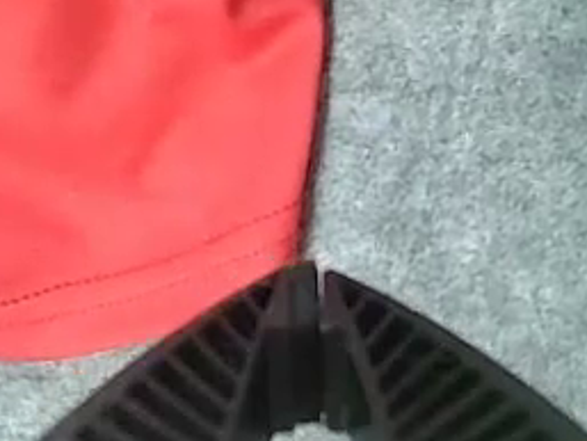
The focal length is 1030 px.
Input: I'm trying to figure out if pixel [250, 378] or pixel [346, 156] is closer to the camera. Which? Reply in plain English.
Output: Checking pixel [250, 378] against pixel [346, 156], the one with less depth is pixel [250, 378].
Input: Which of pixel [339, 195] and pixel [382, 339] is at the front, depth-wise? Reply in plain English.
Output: Comparing pixel [339, 195] with pixel [382, 339], the nearer to the camera is pixel [382, 339].
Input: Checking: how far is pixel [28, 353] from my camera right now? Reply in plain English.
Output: The distance between the lens and pixel [28, 353] is 10.0 inches.
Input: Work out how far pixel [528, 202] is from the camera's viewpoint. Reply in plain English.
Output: Pixel [528, 202] lies at roughly 8.9 inches from the camera.
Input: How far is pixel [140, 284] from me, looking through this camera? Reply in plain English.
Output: The scene depth at pixel [140, 284] is 9.7 inches.
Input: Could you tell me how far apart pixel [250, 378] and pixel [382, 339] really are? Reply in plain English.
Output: Pixel [250, 378] and pixel [382, 339] are 0.6 inches apart.
